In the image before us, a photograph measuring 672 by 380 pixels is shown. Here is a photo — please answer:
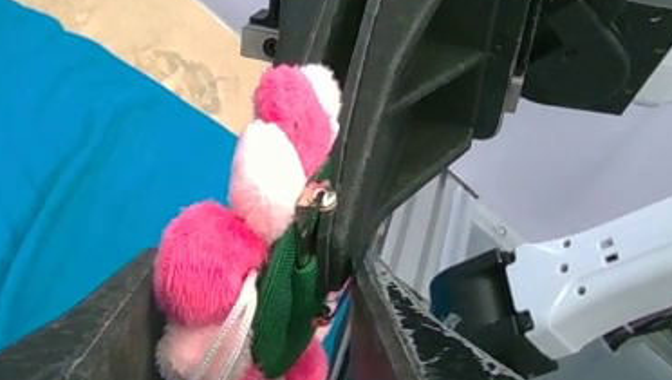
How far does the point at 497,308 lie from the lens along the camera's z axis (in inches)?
20.32

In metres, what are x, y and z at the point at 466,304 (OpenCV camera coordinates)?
(0.086, 0.075, 0.526)

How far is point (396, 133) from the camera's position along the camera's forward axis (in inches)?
6.70

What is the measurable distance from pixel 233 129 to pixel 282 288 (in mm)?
544

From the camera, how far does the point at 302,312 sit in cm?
14.4

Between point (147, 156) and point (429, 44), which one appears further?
point (147, 156)

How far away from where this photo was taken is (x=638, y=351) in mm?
898

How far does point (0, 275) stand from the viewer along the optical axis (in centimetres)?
45.8

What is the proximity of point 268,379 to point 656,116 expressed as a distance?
2.269ft

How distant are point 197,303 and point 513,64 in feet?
0.39

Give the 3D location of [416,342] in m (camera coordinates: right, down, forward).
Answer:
(0.010, 0.019, 0.098)

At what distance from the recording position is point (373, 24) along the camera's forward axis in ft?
0.51

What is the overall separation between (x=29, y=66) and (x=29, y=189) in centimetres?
10.5

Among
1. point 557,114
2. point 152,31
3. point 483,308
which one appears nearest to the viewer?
point 483,308

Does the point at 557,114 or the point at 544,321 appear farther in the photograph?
the point at 557,114

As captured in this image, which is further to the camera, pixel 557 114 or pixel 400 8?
pixel 557 114

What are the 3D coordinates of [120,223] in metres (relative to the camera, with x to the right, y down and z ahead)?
(-0.149, 0.023, 0.535)

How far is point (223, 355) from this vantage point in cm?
12.3

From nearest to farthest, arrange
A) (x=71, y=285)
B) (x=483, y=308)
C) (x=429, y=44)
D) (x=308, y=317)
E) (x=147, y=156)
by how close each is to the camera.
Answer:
(x=308, y=317) → (x=429, y=44) → (x=71, y=285) → (x=483, y=308) → (x=147, y=156)

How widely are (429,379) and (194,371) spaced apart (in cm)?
4.9

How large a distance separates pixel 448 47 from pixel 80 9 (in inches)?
19.89

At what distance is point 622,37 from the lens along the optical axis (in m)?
0.30

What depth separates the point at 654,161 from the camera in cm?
77.7
